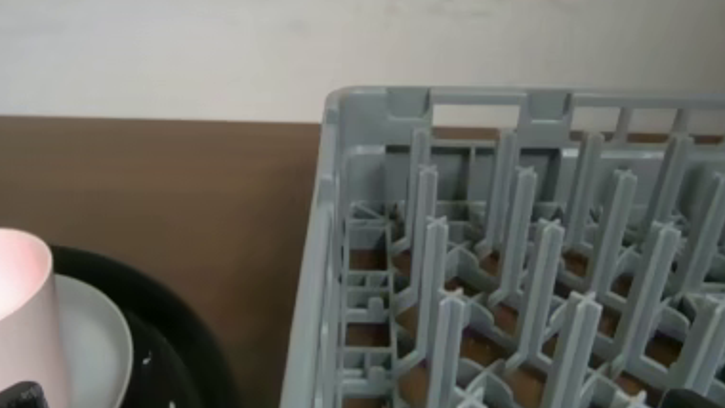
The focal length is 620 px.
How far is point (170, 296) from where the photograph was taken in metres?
0.35

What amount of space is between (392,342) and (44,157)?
1.301 ft

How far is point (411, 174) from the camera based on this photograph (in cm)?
41.1

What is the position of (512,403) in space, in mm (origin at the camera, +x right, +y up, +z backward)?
(70, -93, -293)

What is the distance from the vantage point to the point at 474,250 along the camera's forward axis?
0.42 meters

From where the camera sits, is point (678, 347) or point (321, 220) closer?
point (321, 220)

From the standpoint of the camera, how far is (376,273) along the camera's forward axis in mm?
386

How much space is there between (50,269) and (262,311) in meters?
0.14

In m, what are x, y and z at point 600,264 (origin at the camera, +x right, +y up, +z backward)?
(0.141, -0.036, -0.372)

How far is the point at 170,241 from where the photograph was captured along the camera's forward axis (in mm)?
443

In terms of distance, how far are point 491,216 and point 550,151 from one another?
6.9 cm

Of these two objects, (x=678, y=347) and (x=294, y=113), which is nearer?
(x=678, y=347)

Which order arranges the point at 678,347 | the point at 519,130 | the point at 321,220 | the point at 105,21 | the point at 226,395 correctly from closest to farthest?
the point at 321,220, the point at 226,395, the point at 678,347, the point at 519,130, the point at 105,21

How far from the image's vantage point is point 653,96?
41.1 cm

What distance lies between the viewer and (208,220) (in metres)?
0.47

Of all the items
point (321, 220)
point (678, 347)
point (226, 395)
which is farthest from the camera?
point (678, 347)

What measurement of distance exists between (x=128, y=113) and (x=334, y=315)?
1.453 ft

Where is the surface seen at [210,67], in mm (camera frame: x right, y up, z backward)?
(-150, 135, -604)

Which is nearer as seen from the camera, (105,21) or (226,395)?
(226,395)

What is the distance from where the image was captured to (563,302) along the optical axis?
35.5cm

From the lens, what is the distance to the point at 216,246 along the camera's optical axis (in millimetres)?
437

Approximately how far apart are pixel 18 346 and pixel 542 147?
0.34m

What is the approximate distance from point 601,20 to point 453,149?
24.0 cm
